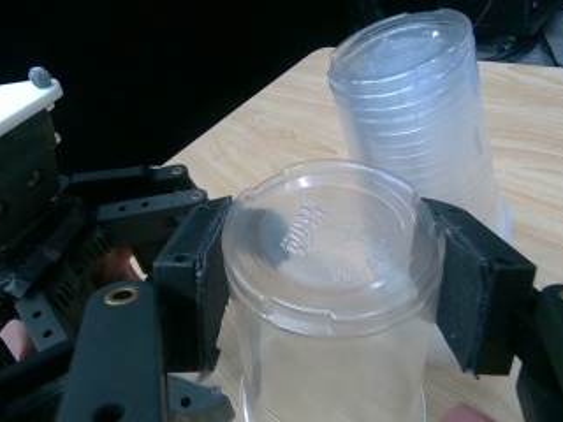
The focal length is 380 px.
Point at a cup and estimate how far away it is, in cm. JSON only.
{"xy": [335, 240], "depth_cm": 9.2}
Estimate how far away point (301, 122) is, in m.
0.485
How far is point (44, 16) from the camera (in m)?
0.772
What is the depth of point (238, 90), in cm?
120.3
